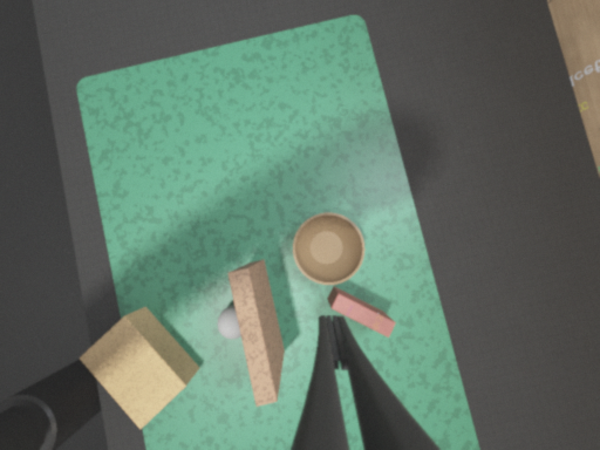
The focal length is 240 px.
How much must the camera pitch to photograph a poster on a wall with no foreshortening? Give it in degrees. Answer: 87°
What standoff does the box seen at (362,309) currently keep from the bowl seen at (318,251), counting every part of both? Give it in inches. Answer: 0.3 in
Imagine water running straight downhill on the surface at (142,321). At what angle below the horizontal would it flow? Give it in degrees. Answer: 90°
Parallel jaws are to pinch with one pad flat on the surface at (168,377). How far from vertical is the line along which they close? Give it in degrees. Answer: 1°
